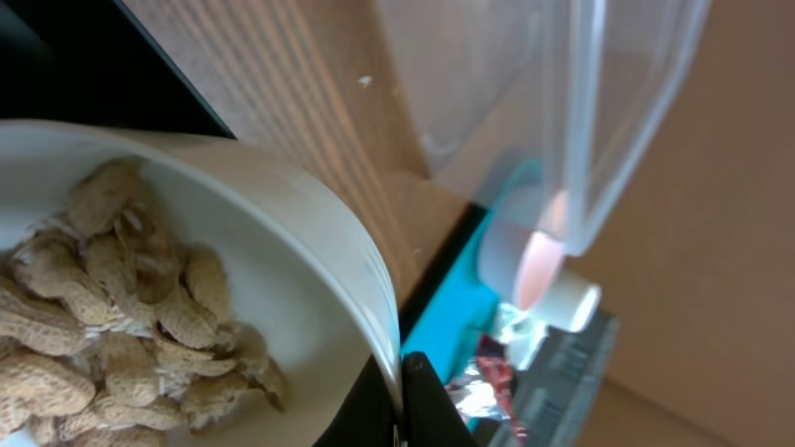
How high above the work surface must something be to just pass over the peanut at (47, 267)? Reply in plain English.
Its top is 2.7 cm up.
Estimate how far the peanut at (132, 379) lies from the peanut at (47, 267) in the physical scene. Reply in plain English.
About 3.9 cm apart.
